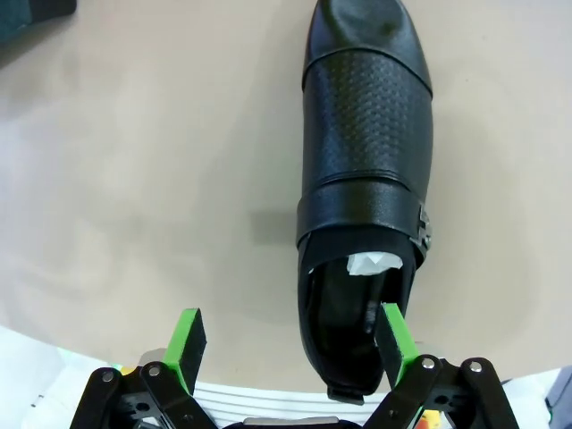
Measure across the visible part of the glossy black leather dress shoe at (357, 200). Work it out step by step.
True size ≈ 6.8 cm
Edges: (301, 199), (423, 202)
Size in the image = √((423 - 301)² + (202 - 199)²) = 122 px
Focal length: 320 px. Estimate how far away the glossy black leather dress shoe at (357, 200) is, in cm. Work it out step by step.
Depth = focal length × true size / size in the image = 320 × 6.8 / 122 = 17.8 cm
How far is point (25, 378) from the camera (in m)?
0.415
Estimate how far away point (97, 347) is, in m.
0.359
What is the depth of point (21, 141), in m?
0.275
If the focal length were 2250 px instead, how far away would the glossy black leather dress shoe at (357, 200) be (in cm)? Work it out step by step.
Depth = focal length × true size / size in the image = 2250 × 6.8 / 122 = 125.4 cm
